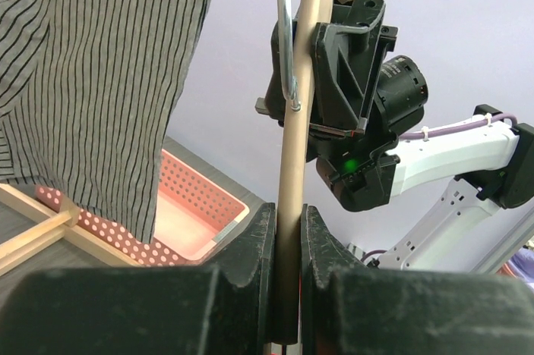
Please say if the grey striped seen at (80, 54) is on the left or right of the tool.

left

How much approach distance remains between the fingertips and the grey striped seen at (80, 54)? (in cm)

12.9

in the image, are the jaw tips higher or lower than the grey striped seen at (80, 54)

lower

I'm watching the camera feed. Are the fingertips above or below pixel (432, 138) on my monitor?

below

